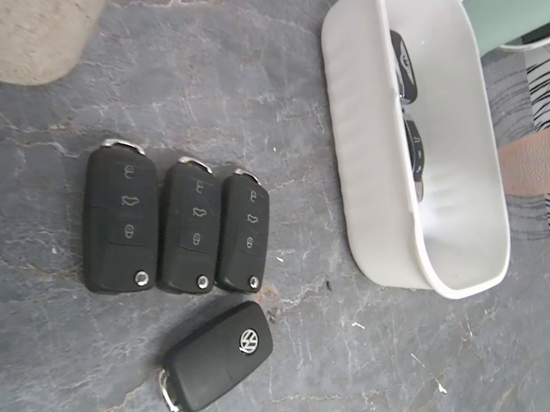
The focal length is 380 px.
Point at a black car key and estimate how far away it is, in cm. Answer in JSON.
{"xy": [122, 176], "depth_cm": 17.6}
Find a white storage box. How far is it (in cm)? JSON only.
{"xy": [437, 244], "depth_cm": 36.8}
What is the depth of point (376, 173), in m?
0.259
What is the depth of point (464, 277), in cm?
32.3
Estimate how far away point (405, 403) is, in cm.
31.6
